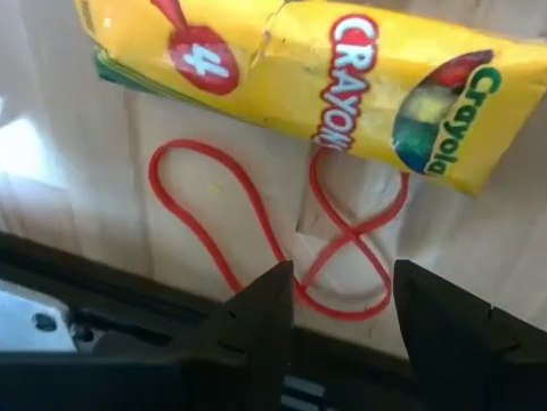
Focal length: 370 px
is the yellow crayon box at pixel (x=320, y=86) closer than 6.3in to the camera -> Yes
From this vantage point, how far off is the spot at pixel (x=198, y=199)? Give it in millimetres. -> Looks like 122mm.
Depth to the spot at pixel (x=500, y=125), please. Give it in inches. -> Estimated at 2.5in.
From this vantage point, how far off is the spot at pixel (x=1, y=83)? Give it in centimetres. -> About 12.3cm.
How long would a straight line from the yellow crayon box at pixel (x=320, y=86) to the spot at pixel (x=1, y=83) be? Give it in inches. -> I get 4.3in.
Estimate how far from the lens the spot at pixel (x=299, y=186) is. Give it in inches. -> 4.2in or so.
